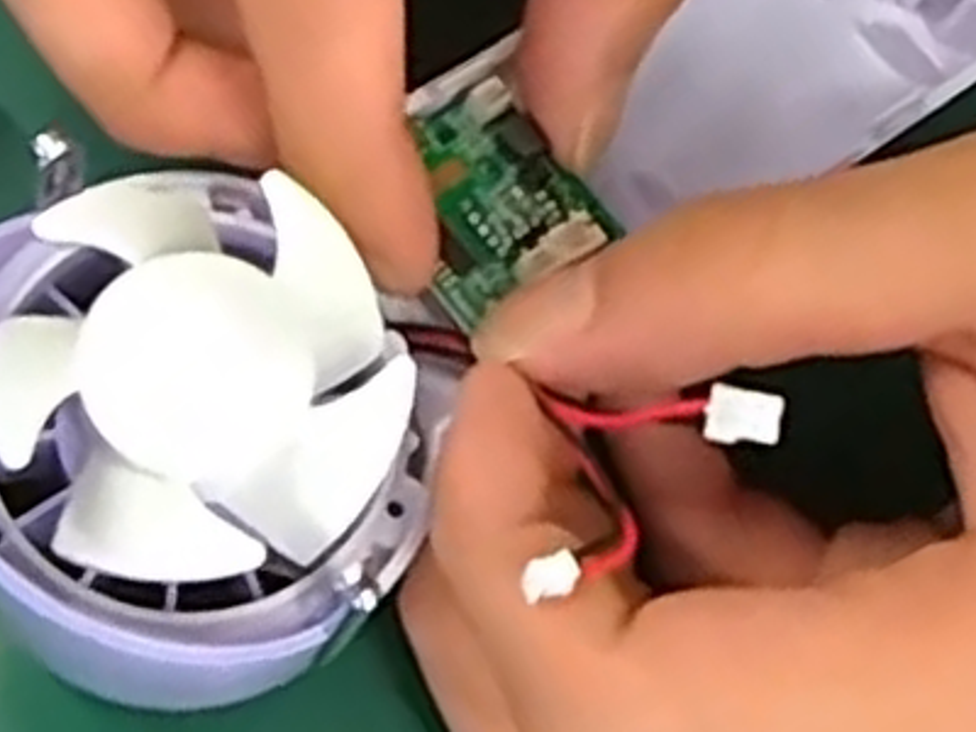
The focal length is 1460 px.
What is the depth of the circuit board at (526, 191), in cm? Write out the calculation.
Edge pixels: (426, 112), (533, 280)
True span ≈ 2.7 cm
Apparent span = sqrt((533 - 426)^2 + (280 - 112)^2) = 199 px
Distance from the camera = focal length * true span / apparent span = 1460 * 2.7 / 199 = 19.8 cm
